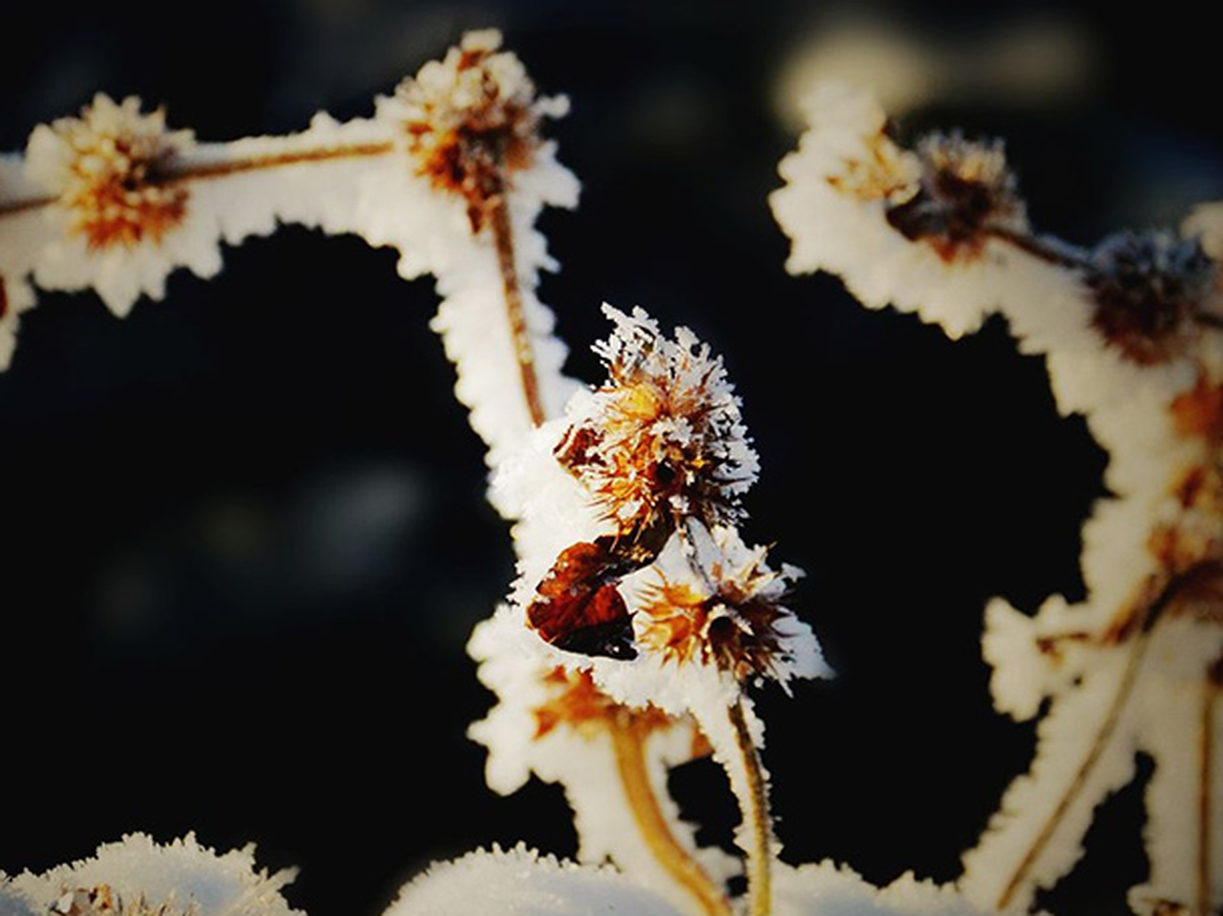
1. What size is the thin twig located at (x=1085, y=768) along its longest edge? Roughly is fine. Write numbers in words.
Three centimetres
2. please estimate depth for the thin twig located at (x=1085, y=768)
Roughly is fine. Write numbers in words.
Eleven centimetres
